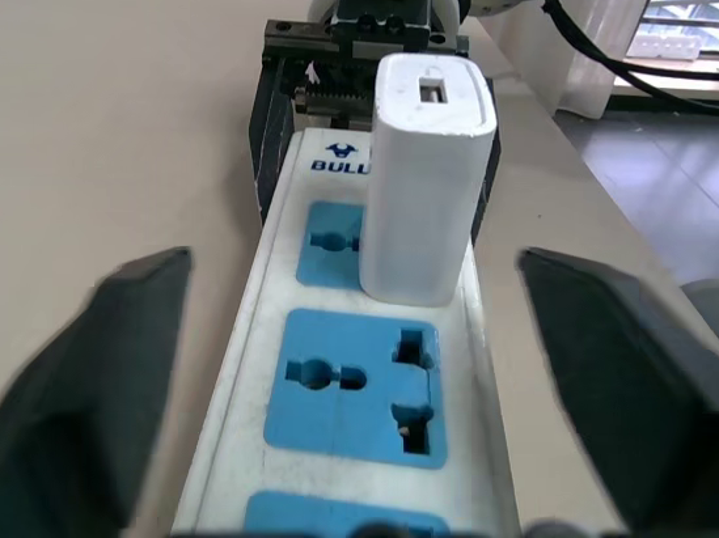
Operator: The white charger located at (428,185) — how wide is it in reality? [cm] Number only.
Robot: 2.3
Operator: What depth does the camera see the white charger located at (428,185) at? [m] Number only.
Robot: 0.105
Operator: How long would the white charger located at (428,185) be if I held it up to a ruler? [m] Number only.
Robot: 0.059
